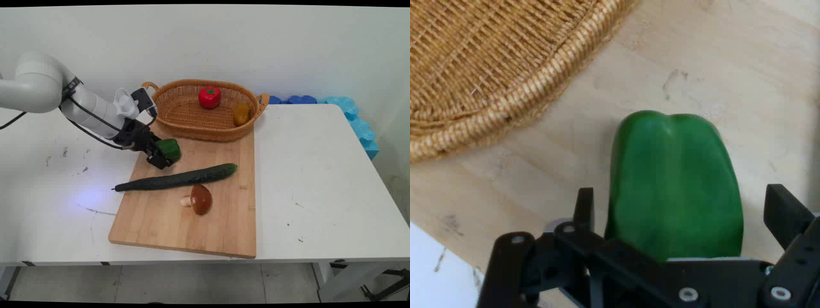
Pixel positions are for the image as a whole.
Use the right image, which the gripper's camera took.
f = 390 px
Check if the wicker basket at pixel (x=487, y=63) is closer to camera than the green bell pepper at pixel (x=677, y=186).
Nope
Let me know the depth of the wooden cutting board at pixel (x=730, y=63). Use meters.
0.24 m
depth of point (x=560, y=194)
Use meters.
0.23 m
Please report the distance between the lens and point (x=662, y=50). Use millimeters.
248 mm
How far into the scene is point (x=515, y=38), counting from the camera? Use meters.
0.25 m
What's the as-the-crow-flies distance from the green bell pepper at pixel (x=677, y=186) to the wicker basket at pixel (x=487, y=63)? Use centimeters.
15 cm
